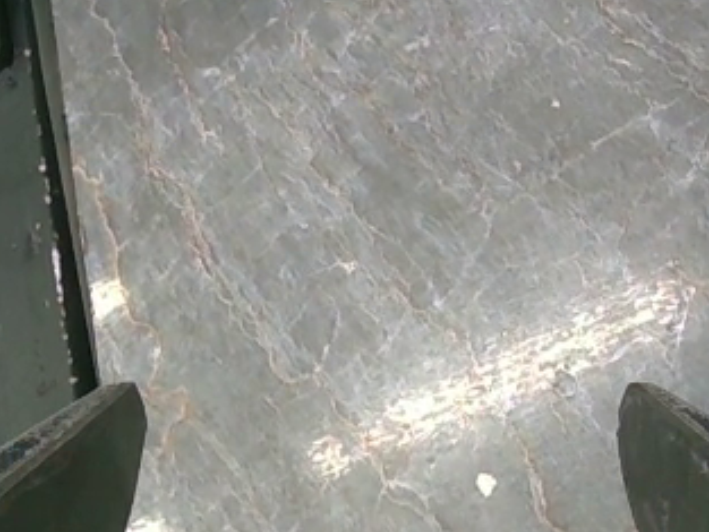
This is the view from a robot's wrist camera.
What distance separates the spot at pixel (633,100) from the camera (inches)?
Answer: approx. 12.0 inches
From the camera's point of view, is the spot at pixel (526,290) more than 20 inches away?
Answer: no
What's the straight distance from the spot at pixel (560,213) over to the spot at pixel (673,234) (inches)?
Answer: approx. 1.5 inches
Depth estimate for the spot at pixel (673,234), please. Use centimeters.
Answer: approx. 28.3 centimeters
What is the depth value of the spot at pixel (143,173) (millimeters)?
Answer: approx. 407 millimeters
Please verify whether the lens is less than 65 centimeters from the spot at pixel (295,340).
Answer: yes
